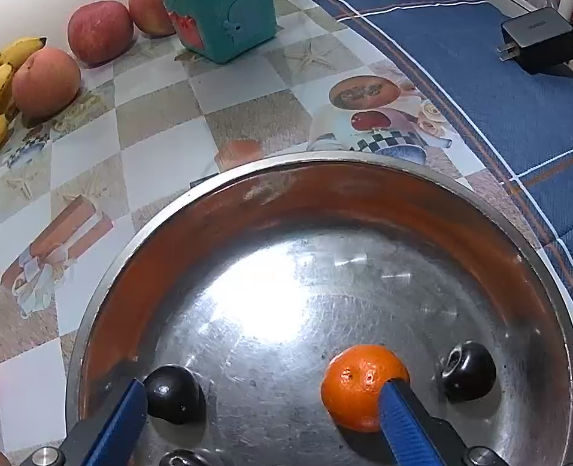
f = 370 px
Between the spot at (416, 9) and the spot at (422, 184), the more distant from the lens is the spot at (416, 9).
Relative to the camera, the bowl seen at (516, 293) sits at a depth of 15 centimetres.
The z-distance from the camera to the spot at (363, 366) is 13 centimetres.
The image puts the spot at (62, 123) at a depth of 29 centimetres.
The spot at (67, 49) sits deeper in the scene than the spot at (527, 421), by 22 centimetres.
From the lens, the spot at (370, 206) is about 19 centimetres away.
